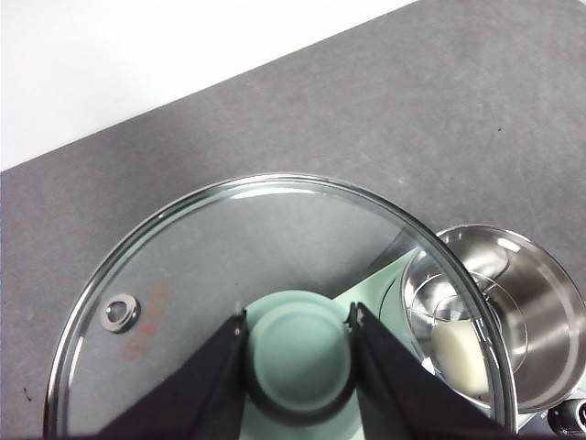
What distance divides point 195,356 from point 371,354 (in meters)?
0.039

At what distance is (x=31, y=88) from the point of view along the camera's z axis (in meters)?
0.463

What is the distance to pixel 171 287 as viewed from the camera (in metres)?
0.149

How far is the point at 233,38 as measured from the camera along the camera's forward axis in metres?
0.575

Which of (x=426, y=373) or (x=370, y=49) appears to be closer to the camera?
(x=426, y=373)

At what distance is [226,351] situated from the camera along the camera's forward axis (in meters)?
0.094

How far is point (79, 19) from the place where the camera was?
17.01 inches

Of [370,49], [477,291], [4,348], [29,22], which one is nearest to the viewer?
[477,291]

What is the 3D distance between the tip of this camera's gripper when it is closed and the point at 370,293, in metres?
0.314

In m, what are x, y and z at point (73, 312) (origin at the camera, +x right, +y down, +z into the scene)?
(-0.076, 0.031, 0.140)

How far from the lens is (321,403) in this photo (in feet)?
0.314

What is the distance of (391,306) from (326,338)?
1.040ft

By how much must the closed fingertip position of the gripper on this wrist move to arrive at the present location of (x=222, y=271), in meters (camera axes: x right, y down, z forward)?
(-0.030, -0.010, 0.033)

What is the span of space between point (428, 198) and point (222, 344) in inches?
19.66

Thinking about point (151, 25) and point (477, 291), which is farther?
point (151, 25)

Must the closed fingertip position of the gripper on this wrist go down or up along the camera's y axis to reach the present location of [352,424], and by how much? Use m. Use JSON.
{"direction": "down", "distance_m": 0.021}

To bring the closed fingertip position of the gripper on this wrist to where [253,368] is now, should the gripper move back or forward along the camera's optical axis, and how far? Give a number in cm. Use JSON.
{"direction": "back", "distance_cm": 2.5}

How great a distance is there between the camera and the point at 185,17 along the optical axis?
50.6 cm

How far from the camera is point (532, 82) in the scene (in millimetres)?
668

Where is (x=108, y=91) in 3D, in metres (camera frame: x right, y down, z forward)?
(-0.241, -0.163, 0.527)

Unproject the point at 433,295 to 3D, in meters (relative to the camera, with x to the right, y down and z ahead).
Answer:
(0.128, 0.072, 0.398)

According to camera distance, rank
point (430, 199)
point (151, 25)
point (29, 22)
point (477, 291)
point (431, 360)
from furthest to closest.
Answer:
point (430, 199), point (151, 25), point (29, 22), point (431, 360), point (477, 291)

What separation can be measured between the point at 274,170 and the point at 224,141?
0.275 ft

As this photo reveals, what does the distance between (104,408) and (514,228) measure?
0.534 meters

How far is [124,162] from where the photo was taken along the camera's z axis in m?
0.551

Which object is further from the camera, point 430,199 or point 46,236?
point 430,199

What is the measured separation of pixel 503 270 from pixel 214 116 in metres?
0.423
